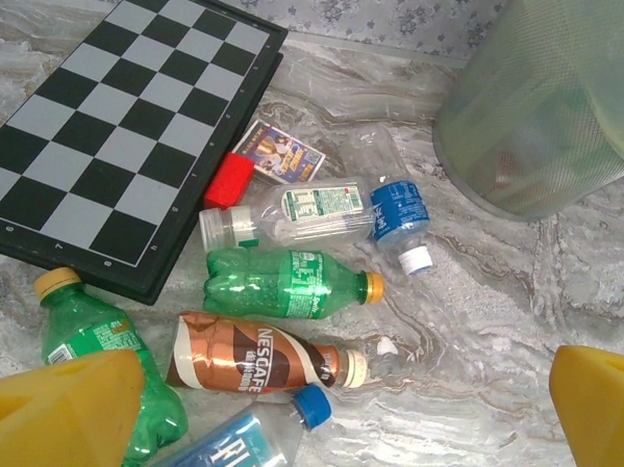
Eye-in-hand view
Would tapping the bin near 521,124 from the right move it closer to the middle of the image?
yes
Would a sideways shift to the camera's right take the gripper away from or toward the brown bottle near 251,354?
away from
Reading the picture as a north-up map, is the card near 283,154 further south than the brown bottle near 251,354?
no
